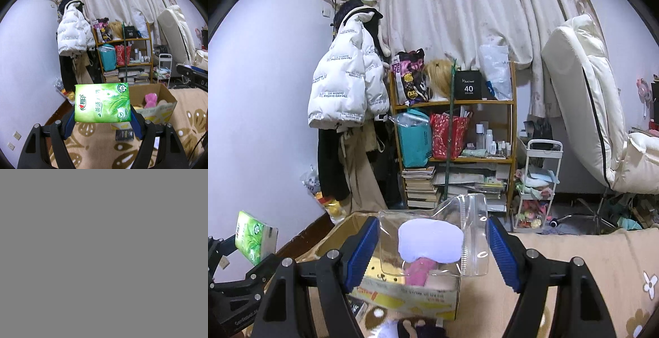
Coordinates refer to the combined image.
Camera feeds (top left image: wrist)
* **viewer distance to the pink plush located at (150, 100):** 28.6 cm
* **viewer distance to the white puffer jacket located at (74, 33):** 58.9 cm
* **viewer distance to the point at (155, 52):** 89.9 cm
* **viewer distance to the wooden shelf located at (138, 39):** 78.4 cm
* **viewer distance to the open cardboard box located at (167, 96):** 24.2 cm
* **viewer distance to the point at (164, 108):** 19.1 cm
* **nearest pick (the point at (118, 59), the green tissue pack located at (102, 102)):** the green tissue pack located at (102, 102)
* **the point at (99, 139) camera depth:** 25.4 cm
